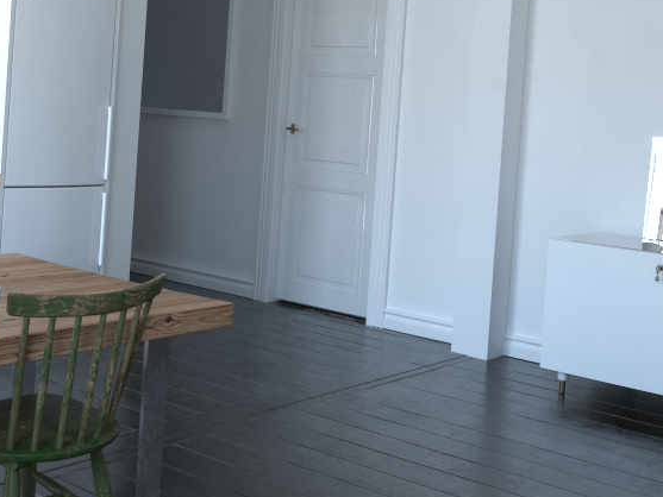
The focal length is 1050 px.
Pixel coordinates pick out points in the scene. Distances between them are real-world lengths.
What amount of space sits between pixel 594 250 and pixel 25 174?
8.66 ft

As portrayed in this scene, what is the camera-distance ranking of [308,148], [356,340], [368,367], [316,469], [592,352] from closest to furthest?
[316,469], [592,352], [368,367], [356,340], [308,148]

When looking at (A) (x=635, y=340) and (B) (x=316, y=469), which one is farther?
(A) (x=635, y=340)

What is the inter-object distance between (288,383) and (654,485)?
173 cm

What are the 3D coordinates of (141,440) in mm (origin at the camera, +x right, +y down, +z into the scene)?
(-520, 520, 2961)

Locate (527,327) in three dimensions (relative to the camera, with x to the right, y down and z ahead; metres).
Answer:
(1.05, 0.42, 5.68)

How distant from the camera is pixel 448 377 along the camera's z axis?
5.22 meters

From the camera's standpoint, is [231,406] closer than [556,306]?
Yes

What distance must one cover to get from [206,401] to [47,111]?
5.08ft

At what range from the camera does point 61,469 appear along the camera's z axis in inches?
144

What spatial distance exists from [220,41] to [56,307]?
15.8 feet

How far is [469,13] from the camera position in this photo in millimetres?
5762

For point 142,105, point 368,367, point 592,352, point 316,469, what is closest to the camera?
point 316,469

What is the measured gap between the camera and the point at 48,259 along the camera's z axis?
5.02 metres

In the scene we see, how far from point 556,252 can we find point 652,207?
619 millimetres

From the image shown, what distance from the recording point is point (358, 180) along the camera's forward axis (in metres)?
6.39

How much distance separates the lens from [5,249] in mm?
4850

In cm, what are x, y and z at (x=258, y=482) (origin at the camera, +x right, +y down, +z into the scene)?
(-24, 78, 366)

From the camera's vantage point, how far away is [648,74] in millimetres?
5154

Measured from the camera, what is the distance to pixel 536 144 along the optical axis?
5.57m

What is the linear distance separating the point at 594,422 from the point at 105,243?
8.17ft

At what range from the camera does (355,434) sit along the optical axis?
424 cm
